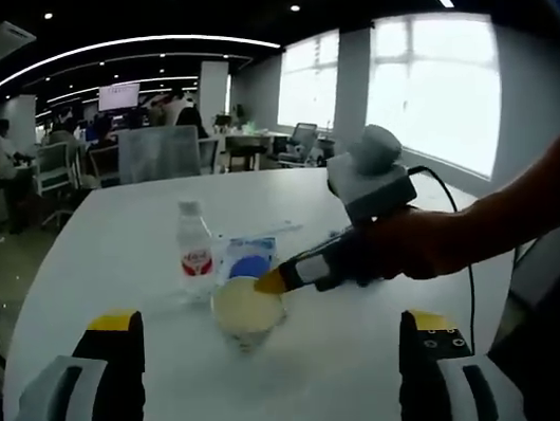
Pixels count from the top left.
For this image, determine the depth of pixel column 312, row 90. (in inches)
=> Around 136.2 in.
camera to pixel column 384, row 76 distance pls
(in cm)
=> Approximately 218.1 cm.
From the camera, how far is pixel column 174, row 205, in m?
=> I'd estimate 0.691 m.
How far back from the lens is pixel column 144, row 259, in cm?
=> Looks like 43.0 cm.
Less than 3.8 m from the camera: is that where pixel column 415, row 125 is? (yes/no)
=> Yes
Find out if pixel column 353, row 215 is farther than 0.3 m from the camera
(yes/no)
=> No
